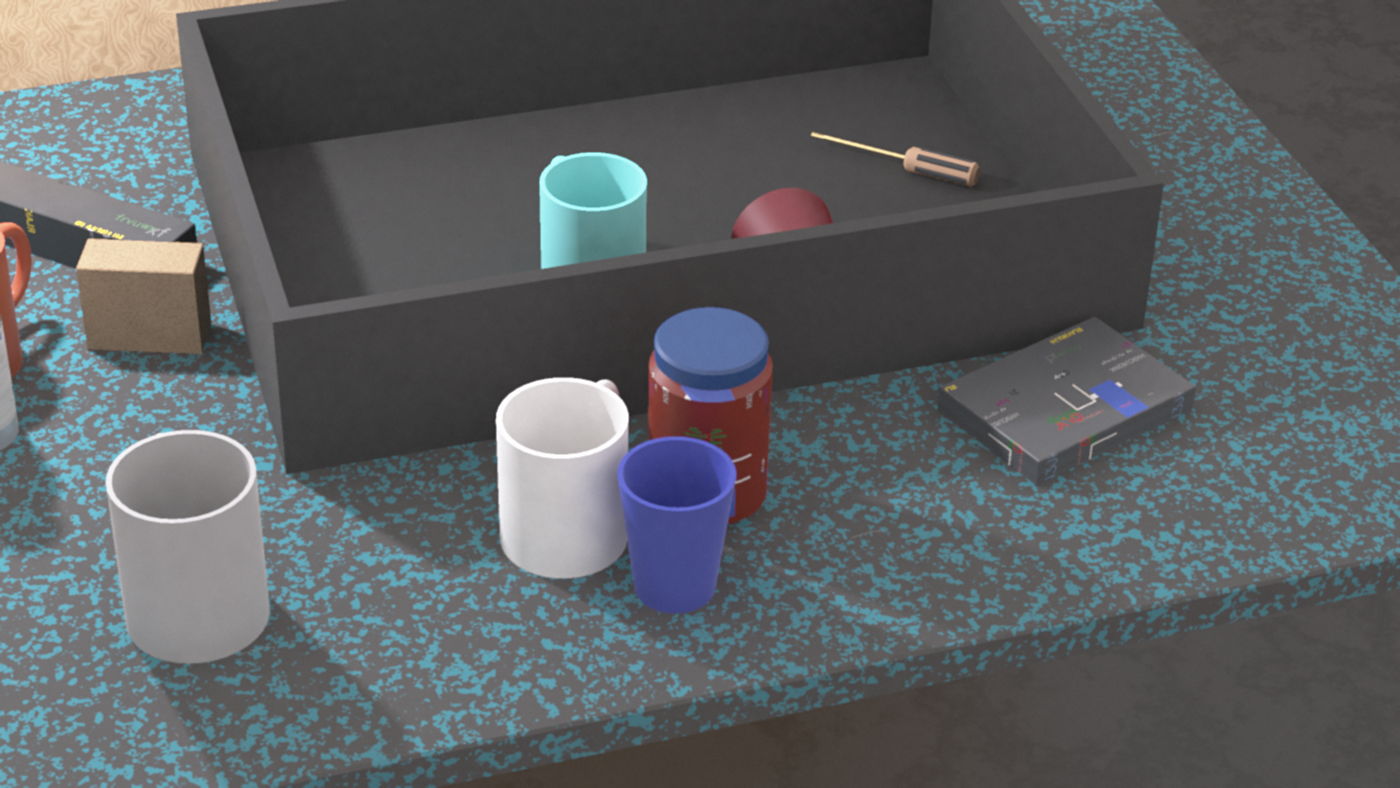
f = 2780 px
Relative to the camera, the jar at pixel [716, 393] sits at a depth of 1.68 m.
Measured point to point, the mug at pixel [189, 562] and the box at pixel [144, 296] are 0.32 m apart.
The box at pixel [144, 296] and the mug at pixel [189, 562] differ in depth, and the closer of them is the mug.
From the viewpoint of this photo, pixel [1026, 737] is 2.71 m away.
